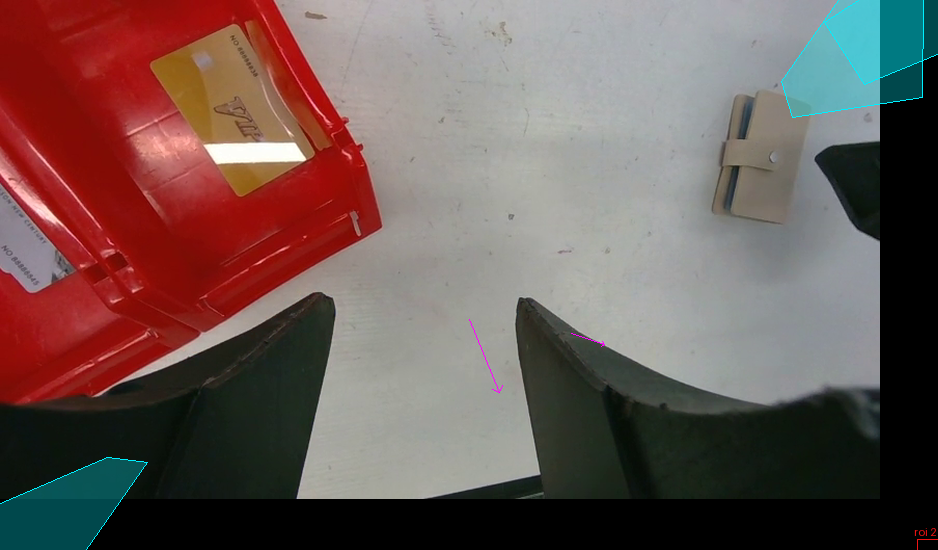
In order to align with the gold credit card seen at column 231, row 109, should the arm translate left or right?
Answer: left
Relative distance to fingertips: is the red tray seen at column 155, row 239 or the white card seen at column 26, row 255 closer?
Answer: the red tray
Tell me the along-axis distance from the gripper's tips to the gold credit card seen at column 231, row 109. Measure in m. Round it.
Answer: 0.15 m
